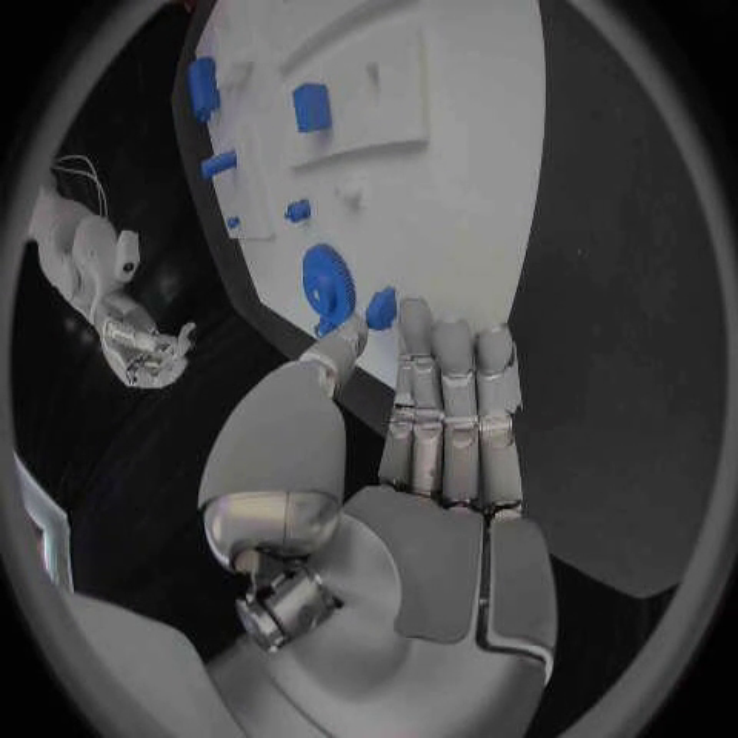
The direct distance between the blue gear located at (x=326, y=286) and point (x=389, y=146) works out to 0.095m.
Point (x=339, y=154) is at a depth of 0.108m.
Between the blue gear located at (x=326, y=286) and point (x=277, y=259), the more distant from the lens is point (x=277, y=259).
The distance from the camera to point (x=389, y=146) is 0.088m.
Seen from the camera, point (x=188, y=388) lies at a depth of 0.769m.
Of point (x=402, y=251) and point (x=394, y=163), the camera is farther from point (x=402, y=251).
